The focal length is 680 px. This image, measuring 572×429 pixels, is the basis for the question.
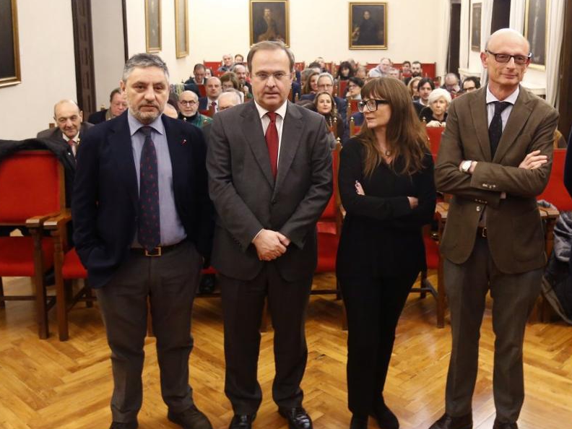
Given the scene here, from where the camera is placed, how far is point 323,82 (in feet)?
25.4

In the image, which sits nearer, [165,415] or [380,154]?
[380,154]

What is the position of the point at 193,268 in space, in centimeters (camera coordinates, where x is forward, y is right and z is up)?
(336, -45, -26)

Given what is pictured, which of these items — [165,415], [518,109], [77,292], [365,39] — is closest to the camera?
[518,109]

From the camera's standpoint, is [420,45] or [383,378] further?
[420,45]

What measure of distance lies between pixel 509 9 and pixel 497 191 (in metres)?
11.7

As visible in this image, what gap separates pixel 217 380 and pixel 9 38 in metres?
5.81

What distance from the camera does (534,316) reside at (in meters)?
4.85

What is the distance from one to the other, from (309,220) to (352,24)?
17.6 meters

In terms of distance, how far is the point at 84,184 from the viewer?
313cm

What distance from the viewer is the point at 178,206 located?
322cm

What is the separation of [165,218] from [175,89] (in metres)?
6.84

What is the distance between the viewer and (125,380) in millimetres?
3402

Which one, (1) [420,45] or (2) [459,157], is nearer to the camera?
(2) [459,157]

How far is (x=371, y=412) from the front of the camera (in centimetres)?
357

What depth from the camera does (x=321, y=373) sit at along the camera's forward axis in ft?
13.8

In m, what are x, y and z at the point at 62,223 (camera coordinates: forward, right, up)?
(4.70, -1.50, -0.06)

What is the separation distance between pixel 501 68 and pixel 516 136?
303 millimetres

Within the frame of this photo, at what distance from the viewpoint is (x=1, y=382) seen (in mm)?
4203

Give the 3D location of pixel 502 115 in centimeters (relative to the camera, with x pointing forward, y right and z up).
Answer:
(297, 98, 44)

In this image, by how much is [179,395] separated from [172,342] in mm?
305

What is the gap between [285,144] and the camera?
3.18 metres

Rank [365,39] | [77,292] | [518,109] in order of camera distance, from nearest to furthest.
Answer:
1. [518,109]
2. [77,292]
3. [365,39]
